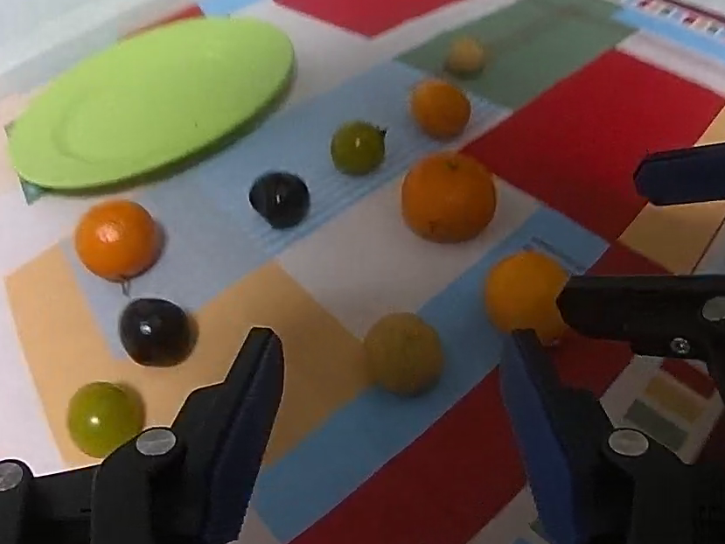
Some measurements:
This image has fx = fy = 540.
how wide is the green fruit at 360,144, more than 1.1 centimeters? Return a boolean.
True
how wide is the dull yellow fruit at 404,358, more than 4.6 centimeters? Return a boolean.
False
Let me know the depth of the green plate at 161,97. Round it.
Roughly 36 centimeters
